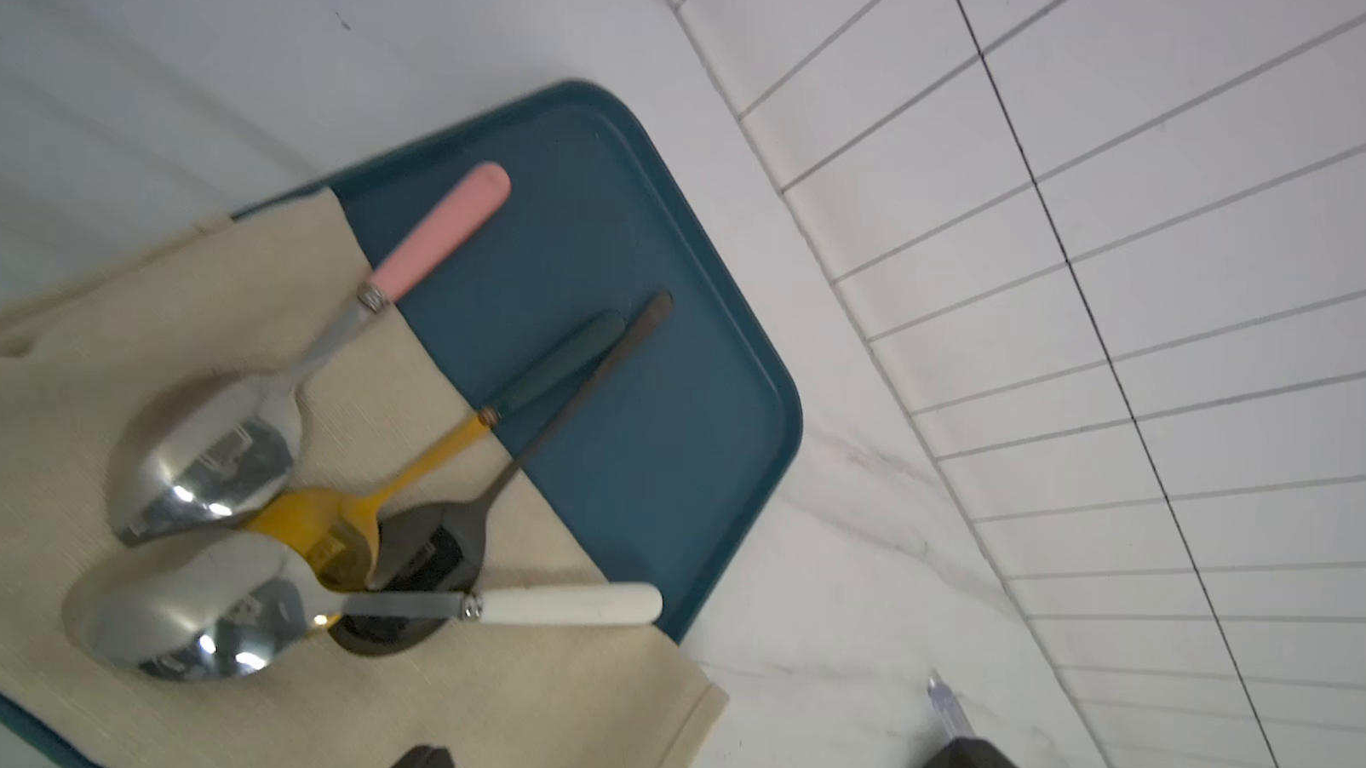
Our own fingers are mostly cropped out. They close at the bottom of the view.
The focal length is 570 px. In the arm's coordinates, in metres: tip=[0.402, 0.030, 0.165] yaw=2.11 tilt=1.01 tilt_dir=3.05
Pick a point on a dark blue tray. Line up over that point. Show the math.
Dark blue tray: pixel (705, 423)
Spot straight below the gripper: (386, 686)
Gap right in the image ≈ 0.163 m
Gap up in the image ≈ 0.126 m
Image right, in the arm's axes = (cos(yaw), sin(yaw)) = (cos(2.11), sin(2.11)) = (-0.513, 0.858)
Image up, in the arm's axes = (-sin(yaw), cos(yaw)) = (-0.858, -0.513)
Move = gap right * image right + gap up * image up = 0.163 * (-0.513, 0.858) + 0.126 * (-0.858, -0.513) = (-0.192, 0.075) m
Goal = tip + move = (0.402, 0.030) + (-0.192, 0.075) = (0.210, 0.105) m
Distance to move = sqrt((-0.192)^2 + 0.075^2) = 0.206 m
Lined up already (within 0.02 m)? 0.206 >= 0.02, so no
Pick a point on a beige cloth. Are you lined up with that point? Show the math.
Beige cloth: pixel (58, 385)
Spot straight below the gripper: (386, 686)
Gap right in the image ≈ -0.097 m
Gap up in the image ≈ 0.081 m
Image right, in the arm's axes = (cos(yaw), sin(yaw)) = (cos(2.11), sin(2.11)) = (-0.513, 0.858)
Image up, in the arm's axes = (-sin(yaw), cos(yaw)) = (-0.858, -0.513)
Move = gap right * image right + gap up * image up = -0.097 * (-0.513, 0.858) + 0.081 * (-0.858, -0.513) = (-0.020, -0.125) m
Goal = tip + move = (0.402, 0.030) + (-0.020, -0.125) = (0.382, -0.095) m
Distance to move = sqrt((-0.020)^2 + (-0.125)^2) = 0.127 m
Lined up (within 0.02 m)? 0.127 >= 0.02, so no
